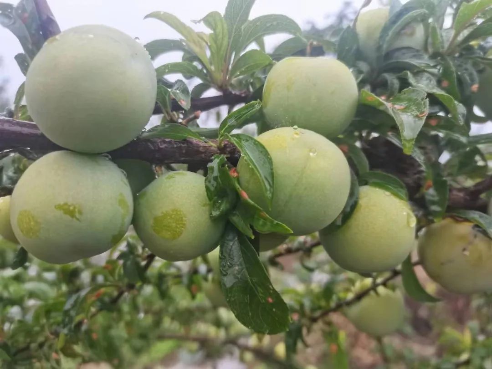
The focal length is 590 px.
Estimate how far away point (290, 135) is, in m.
0.238
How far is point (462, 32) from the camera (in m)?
0.306
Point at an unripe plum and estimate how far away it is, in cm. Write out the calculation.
Location: (91, 89)
Edge pixels: (26, 100), (155, 77)
Span in the image = sqrt((155 - 26)^2 + (100 - 77)^2) = 131 px
Actual span: about 4.8 cm
Depth = focal length * actual span / span in the image = 590 * 4.8 / 131 = 21.6 cm
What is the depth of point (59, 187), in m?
0.222
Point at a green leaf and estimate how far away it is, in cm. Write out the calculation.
Location: (250, 286)
Edge pixels: (226, 226), (274, 333)
Span in the image = sqrt((274 - 226)^2 + (333 - 226)^2) = 117 px
Actual span: about 4.7 cm
Depth = focal length * actual span / span in the image = 590 * 4.7 / 117 = 23.7 cm
